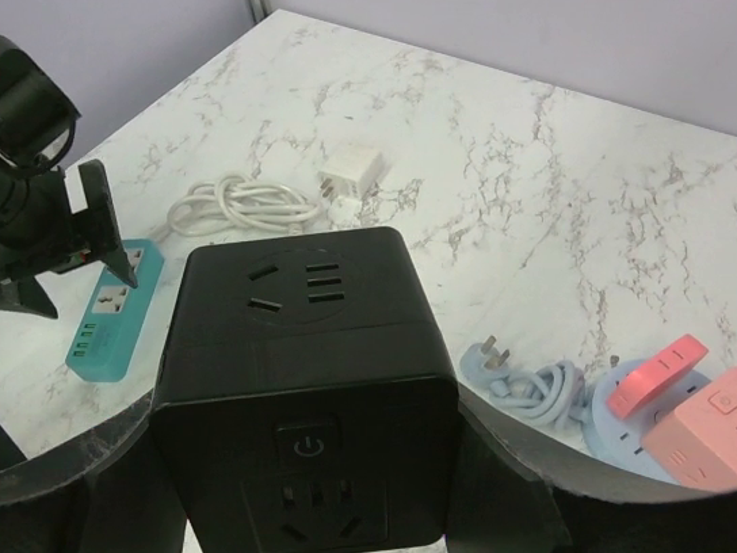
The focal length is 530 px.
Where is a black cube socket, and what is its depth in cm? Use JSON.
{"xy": [304, 388], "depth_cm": 9.6}
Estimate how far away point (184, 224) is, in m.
0.627
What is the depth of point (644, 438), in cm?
36.7
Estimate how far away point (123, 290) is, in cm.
54.5
